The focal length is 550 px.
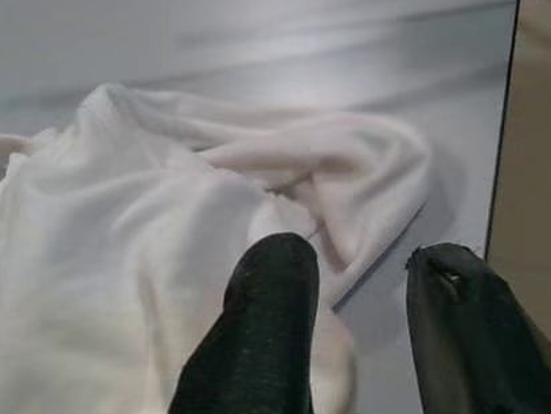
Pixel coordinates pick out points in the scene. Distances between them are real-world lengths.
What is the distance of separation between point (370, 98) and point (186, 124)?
6.9 centimetres

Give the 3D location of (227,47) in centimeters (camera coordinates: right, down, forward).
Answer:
(-2.1, -6.9, 24.1)

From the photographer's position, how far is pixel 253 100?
21.9 cm

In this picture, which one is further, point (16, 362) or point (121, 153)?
point (121, 153)

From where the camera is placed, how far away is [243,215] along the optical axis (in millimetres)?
151

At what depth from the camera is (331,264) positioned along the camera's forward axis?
0.547 ft

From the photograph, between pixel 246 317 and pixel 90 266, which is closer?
pixel 246 317

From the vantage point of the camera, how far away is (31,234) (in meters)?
0.135

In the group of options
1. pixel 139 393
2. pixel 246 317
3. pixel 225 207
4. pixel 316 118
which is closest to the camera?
pixel 246 317

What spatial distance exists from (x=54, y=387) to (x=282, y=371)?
2.77 inches

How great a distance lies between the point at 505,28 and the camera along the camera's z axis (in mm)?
204

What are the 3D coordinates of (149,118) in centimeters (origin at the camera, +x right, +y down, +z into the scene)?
(-4.4, -3.1, 19.6)

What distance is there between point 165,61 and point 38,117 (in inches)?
2.41

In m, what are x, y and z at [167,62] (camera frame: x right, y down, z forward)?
(-0.048, -0.064, 0.246)

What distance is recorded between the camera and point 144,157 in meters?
0.176

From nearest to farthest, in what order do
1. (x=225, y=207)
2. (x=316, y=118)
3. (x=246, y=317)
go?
(x=246, y=317) → (x=225, y=207) → (x=316, y=118)

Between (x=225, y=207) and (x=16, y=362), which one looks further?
(x=225, y=207)

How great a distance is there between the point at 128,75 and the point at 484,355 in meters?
0.218

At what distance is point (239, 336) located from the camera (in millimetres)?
66

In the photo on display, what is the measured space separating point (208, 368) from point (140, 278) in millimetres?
61

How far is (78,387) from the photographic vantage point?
112 mm

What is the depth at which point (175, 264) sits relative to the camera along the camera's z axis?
0.123m

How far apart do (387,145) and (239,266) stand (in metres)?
0.106
